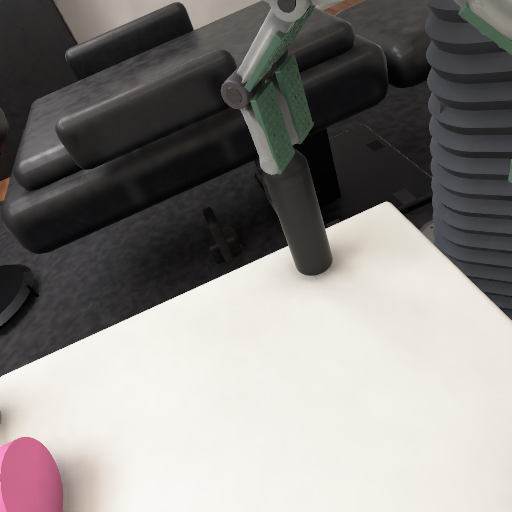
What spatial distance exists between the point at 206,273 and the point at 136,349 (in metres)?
1.349

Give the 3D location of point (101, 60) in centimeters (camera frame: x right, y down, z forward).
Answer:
(-59.1, -74.8, 167.9)

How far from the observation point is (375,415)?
35.3 centimetres

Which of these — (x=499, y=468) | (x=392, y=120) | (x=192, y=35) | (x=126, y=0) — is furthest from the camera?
(x=126, y=0)

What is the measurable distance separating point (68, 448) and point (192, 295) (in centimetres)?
19.7

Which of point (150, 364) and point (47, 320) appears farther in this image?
point (47, 320)

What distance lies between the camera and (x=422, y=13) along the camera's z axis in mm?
1469

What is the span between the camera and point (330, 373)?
1.283 feet

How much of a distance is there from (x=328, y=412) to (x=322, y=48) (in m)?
1.152

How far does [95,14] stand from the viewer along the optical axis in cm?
323.4

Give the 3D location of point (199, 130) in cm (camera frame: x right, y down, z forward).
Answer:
(-16.3, -36.2, 126.6)

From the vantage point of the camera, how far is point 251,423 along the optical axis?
380 mm

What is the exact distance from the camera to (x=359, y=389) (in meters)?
0.372

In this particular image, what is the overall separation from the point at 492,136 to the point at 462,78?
0.103m

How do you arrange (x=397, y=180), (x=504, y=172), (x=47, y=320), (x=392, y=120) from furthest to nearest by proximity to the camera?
(x=392, y=120)
(x=47, y=320)
(x=397, y=180)
(x=504, y=172)

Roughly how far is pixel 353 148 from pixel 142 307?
3.913 feet

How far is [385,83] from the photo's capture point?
1341 millimetres

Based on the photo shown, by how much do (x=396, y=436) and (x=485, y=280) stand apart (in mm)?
629

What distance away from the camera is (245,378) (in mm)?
414

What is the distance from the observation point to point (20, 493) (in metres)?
0.337

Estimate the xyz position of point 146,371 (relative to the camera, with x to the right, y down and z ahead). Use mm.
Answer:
(-114, 120, 455)

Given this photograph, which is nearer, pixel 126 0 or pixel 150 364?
pixel 150 364
